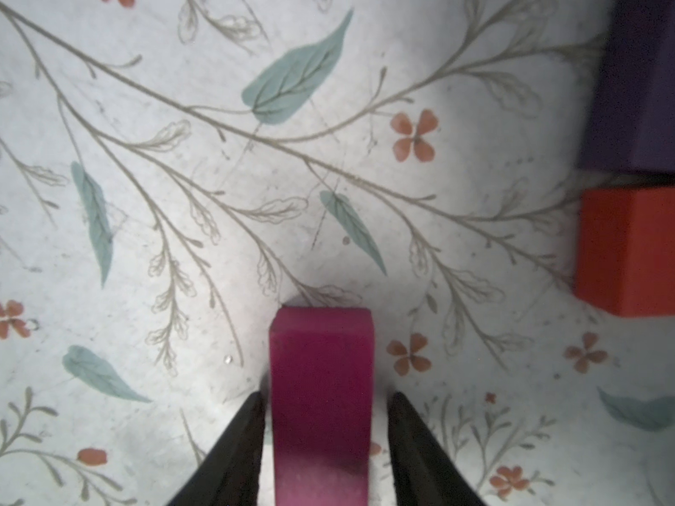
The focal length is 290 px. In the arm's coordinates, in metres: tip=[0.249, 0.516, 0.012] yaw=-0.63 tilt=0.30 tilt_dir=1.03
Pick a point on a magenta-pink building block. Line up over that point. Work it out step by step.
Magenta-pink building block: pixel (321, 371)
Spot straight below the gripper: (330, 408)
Error right in the image ≈ -0.002 m
Error up in the image ≈ 0.022 m
Image right, in the arm's axes = (cos(yaw), sin(yaw)) = (cos(-0.63), sin(-0.63)) = (0.808, -0.589)
Image up, in the arm's axes = (-sin(yaw), cos(yaw)) = (0.589, 0.808)
Move = error right × image right + error up × image up = -0.002 × (0.808, -0.589) + 0.022 × (0.589, 0.808) = (0.011, 0.019) m
New position = tip + move = (0.249, 0.516) + (0.011, 0.019) = (0.260, 0.535) m
Distance to move = √(0.011² + 0.019²) = 0.022 m
Lined up before moving (within 0.02 m)? 0.022 ≥ 0.02, so no
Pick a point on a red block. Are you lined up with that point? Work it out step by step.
Red block: pixel (661, 248)
Spot straight below the gripper: (330, 408)
Error right in the image ≈ 0.077 m
Error up in the image ≈ 0.055 m
Image right, in the arm's axes = (cos(yaw), sin(yaw)) = (cos(-0.63), sin(-0.63)) = (0.808, -0.589)
Image up, in the arm's axes = (-sin(yaw), cos(yaw)) = (0.589, 0.808)
Move = error right × image right + error up × image up = 0.077 × (0.808, -0.589) + 0.055 × (0.589, 0.808) = (0.095, -0.001) m
New position = tip + move = (0.249, 0.516) + (0.095, -0.001) = (0.344, 0.515) m
Distance to move = √(0.095² + (-0.001)²) = 0.095 m
Lined up (within 0.02 m)? 0.095 ≥ 0.02, so no
